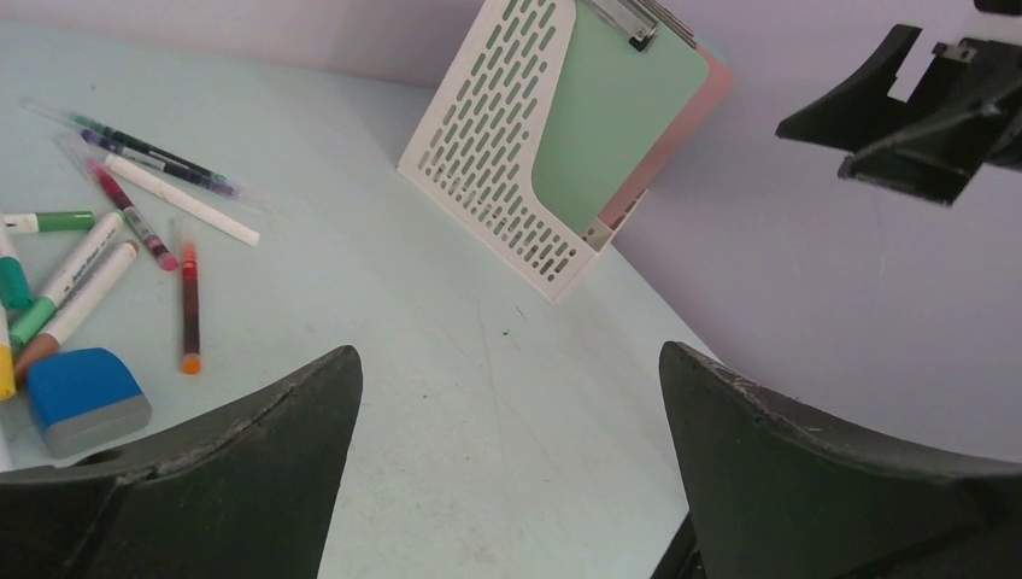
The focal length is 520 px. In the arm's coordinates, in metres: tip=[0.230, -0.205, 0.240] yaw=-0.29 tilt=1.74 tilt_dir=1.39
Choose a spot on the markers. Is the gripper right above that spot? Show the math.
Markers: pixel (82, 258)
Where the gripper would land: below the image
Offset right in the image: about -0.191 m
Offset up in the image: about 0.168 m
Image right, in the arm's axes = (cos(yaw), sin(yaw)) = (cos(-0.29), sin(-0.29)) = (0.958, -0.286)
Image up, in the arm's axes = (-sin(yaw), cos(yaw)) = (0.286, 0.958)
Move = offset right * image right + offset up * image up = -0.191 * (0.958, -0.286) + 0.168 * (0.286, 0.958) = (-0.135, 0.216) m
New position = tip + move = (0.230, -0.205) + (-0.135, 0.216) = (0.095, 0.011) m
Distance to move = sqrt((-0.135)^2 + 0.216^2) = 0.255 m
Lined up (within 0.02 m)? 0.255 >= 0.02, so no
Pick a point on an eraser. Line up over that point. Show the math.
Eraser: pixel (84, 396)
Where the gripper would land: below the image
Offset right in the image: about -0.136 m
Offset up in the image: about 0.073 m
Image right, in the arm's axes = (cos(yaw), sin(yaw)) = (cos(-0.29), sin(-0.29)) = (0.958, -0.286)
Image up, in the arm's axes = (-sin(yaw), cos(yaw)) = (0.286, 0.958)
Move = offset right * image right + offset up * image up = -0.136 * (0.958, -0.286) + 0.073 * (0.286, 0.958) = (-0.109, 0.109) m
New position = tip + move = (0.230, -0.205) + (-0.109, 0.109) = (0.121, -0.096) m
Distance to move = sqrt((-0.109)^2 + 0.109^2) = 0.154 m
Already lined up (within 0.02 m)? 0.154 >= 0.02, so no
